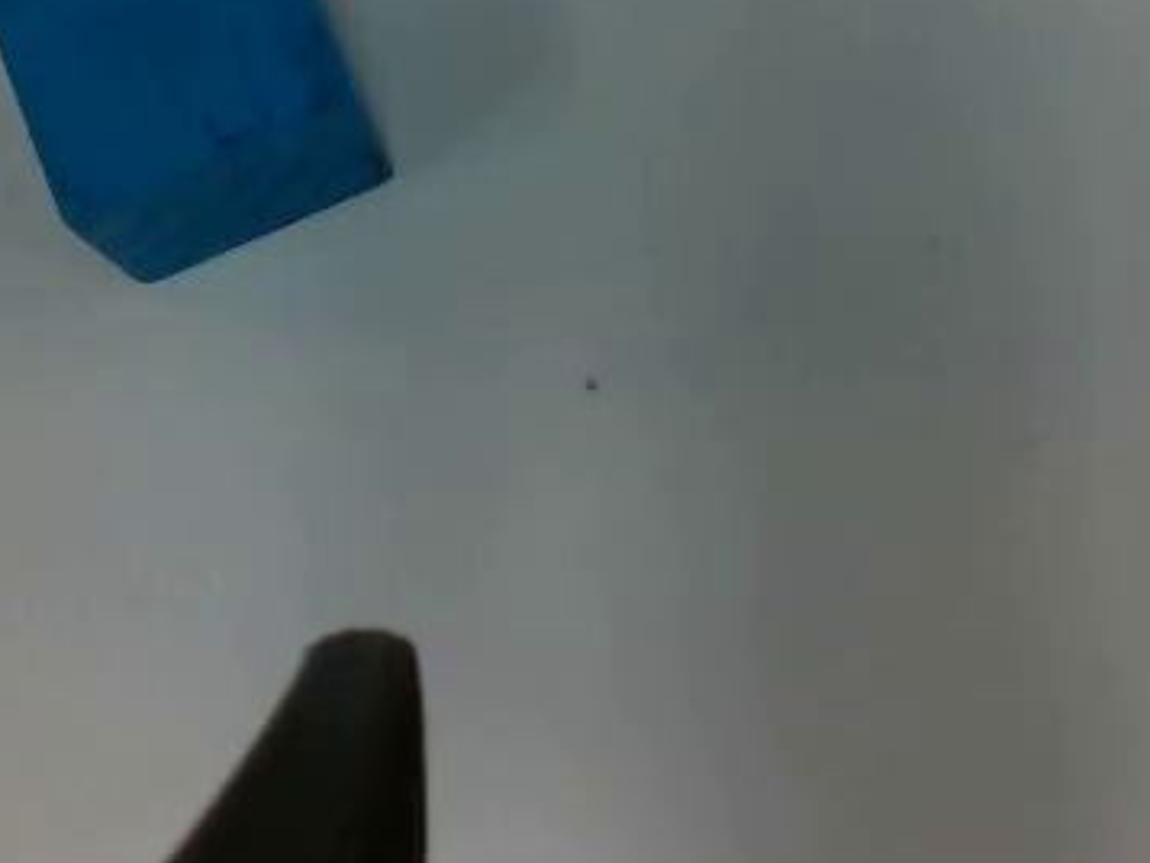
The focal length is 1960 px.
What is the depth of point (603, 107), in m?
0.35
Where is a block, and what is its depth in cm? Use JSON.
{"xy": [172, 56], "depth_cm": 30.3}
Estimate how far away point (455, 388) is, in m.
0.34
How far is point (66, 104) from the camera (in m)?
0.30
